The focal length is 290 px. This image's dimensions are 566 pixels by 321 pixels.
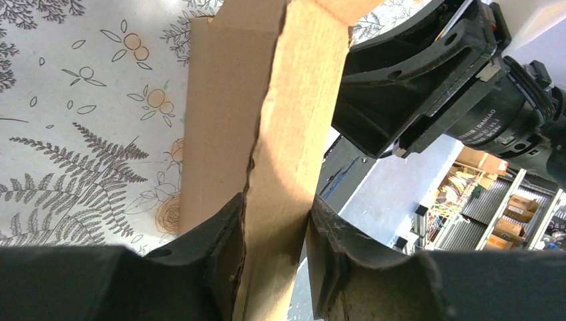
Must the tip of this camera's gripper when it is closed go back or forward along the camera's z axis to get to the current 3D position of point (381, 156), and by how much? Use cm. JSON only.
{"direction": "forward", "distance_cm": 7.9}

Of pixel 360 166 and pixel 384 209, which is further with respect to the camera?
pixel 384 209

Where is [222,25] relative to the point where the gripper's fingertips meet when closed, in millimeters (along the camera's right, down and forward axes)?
(-30, -91, 0)

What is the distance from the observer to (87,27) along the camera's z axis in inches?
6.03

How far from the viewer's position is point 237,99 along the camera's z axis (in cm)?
14.0

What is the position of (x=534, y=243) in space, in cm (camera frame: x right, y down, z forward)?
(289.7, 92.7, 329.0)

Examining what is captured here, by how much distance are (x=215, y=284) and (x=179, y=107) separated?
161 millimetres

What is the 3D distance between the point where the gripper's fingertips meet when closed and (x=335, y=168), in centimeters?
25.6

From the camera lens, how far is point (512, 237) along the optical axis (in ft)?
11.289

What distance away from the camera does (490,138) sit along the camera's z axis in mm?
190

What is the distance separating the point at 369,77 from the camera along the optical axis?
0.185m

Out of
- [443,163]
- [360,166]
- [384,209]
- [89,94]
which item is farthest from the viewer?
[443,163]

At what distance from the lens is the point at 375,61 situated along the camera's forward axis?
220 mm

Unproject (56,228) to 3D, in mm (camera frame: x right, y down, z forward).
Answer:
(-144, 41, 179)

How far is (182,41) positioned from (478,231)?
428.9 centimetres

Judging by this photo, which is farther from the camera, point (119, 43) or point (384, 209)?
point (384, 209)

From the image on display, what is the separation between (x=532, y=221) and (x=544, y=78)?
4.422 m

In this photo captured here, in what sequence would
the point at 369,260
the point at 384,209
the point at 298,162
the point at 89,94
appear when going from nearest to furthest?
the point at 369,260
the point at 298,162
the point at 89,94
the point at 384,209

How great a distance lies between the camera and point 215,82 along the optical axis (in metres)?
0.162

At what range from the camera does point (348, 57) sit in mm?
227

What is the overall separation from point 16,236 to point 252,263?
0.154 m

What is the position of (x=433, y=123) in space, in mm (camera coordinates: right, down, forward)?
(97, -26, 185)

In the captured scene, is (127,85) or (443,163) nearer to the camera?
(127,85)

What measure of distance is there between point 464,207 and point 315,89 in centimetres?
436.4

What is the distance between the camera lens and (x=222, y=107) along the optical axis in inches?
6.17

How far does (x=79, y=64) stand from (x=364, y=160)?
0.365 metres

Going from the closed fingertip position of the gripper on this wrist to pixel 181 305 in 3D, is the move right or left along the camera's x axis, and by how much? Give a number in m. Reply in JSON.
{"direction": "left", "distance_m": 0.018}
